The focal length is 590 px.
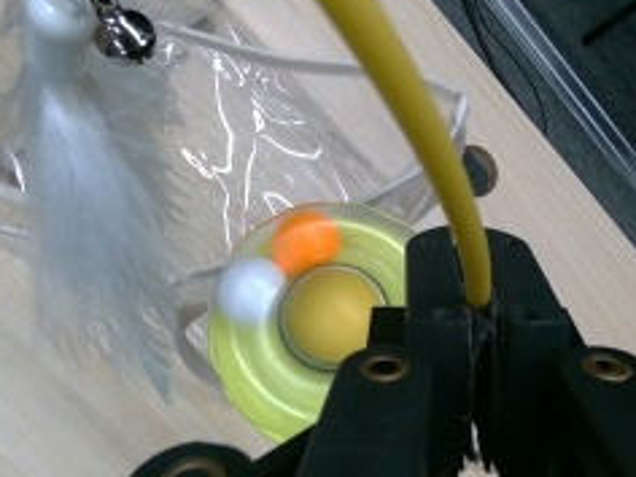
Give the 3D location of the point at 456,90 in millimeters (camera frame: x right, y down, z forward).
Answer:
(126, -135, 520)

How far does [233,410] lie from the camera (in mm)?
453

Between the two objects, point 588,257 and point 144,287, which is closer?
point 144,287

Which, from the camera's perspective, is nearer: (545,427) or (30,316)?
(545,427)

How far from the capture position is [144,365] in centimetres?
44.5

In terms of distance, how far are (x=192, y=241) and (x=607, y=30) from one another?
4.149 ft

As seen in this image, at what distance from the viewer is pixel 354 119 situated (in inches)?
19.92

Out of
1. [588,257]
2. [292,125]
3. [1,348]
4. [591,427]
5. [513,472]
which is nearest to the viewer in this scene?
[591,427]

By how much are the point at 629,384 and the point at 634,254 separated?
0.552 metres

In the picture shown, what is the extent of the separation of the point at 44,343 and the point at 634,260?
1.678ft

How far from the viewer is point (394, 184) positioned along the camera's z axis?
0.487m

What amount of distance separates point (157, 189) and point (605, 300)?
40.9 cm

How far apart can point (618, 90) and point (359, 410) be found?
146.9 centimetres

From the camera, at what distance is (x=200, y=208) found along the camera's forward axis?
468 millimetres

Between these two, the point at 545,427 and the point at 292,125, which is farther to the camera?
the point at 292,125

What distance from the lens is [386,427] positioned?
62mm

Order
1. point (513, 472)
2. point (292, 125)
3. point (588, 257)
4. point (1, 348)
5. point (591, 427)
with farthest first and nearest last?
1. point (588, 257)
2. point (292, 125)
3. point (1, 348)
4. point (513, 472)
5. point (591, 427)

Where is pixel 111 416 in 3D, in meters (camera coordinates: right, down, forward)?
(-0.142, 0.125, 0.436)

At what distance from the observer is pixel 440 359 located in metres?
0.079

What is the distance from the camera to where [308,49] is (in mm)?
506

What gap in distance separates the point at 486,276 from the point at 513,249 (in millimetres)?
24

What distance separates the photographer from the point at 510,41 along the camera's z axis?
125.9 cm

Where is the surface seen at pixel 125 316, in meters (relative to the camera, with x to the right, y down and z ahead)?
(-0.135, 0.056, 0.445)
